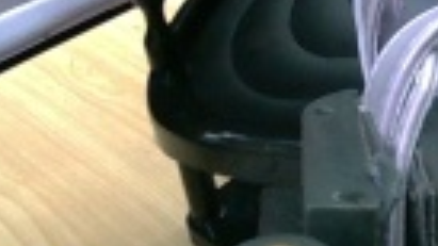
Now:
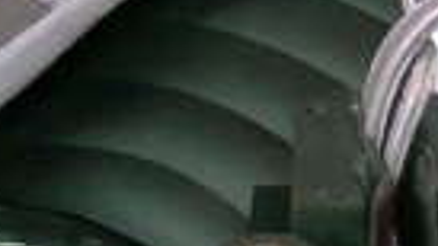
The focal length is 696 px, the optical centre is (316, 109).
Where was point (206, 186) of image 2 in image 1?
hidden
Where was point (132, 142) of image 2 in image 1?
hidden
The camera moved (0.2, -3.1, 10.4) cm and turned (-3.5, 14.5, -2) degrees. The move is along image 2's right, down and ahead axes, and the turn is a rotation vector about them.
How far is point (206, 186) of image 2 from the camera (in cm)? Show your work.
Match in image 1: hidden, so can't triangulate
Estimated depth ≈ 15.0 cm
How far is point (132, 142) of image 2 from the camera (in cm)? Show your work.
Match in image 1: hidden, so can't triangulate
Estimated depth ≈ 15.9 cm
